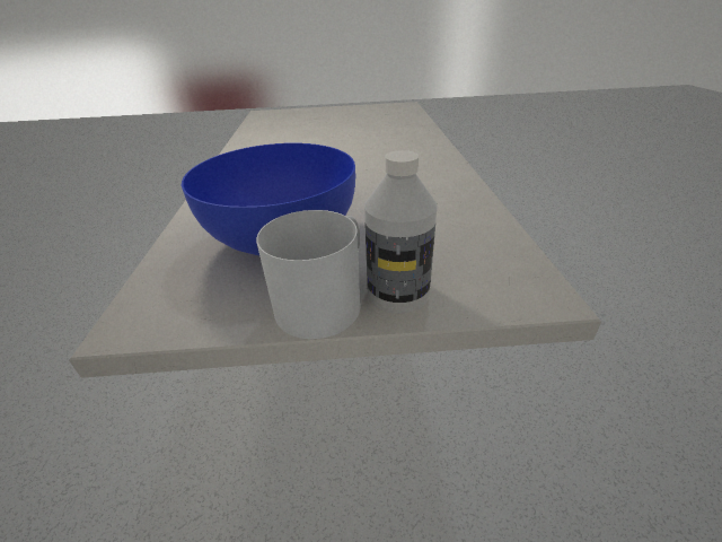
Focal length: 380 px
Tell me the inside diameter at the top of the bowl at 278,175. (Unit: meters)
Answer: 0.206
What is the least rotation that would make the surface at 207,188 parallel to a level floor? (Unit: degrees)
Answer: 78
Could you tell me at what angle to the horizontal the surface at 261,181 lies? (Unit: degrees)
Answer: 65
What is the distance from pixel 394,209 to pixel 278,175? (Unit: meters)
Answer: 0.297
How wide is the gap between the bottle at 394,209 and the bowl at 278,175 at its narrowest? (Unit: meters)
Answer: 0.054
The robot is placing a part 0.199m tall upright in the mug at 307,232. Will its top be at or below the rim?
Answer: No.
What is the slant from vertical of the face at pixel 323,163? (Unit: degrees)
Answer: 8
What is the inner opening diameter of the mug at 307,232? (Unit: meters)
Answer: 0.092
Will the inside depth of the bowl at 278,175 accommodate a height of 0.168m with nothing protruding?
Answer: No.
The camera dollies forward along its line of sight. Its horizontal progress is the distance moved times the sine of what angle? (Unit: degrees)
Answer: 54
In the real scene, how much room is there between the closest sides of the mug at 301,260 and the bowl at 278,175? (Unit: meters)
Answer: 0.005
